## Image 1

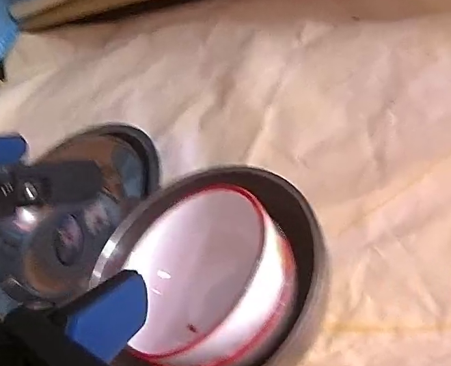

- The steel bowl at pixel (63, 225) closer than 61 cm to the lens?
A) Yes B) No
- A
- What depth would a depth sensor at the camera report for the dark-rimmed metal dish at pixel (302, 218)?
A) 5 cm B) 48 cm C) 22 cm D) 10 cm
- C
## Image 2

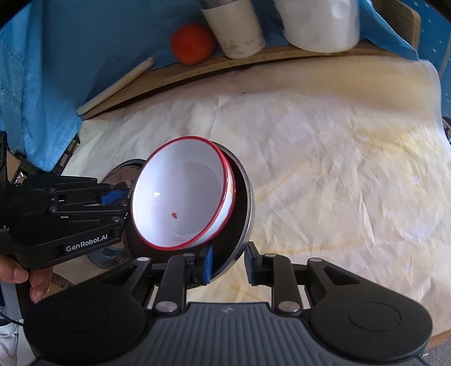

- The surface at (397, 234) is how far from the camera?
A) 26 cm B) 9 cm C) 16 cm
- C
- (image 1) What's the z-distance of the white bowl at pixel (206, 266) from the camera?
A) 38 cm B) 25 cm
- B
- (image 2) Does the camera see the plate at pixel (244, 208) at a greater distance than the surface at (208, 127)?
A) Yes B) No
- B
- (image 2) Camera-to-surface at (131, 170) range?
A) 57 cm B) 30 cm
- B
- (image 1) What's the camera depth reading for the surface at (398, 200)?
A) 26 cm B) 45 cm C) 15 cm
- A
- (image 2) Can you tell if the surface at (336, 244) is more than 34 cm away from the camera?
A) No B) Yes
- A
